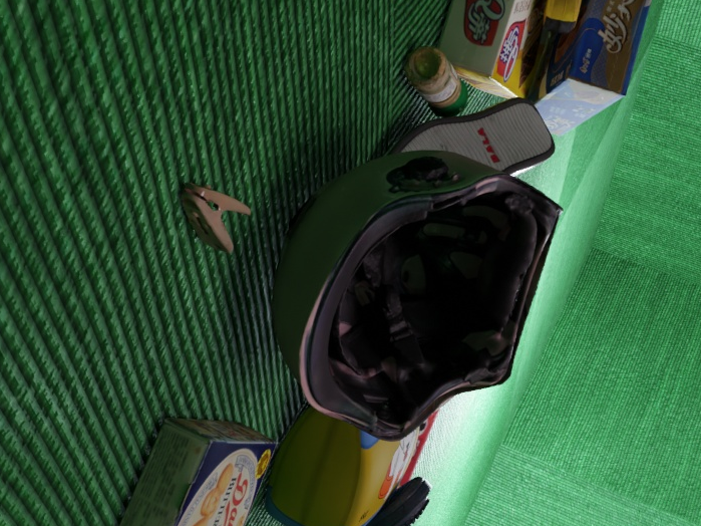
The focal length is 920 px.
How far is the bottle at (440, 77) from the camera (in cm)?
86.7
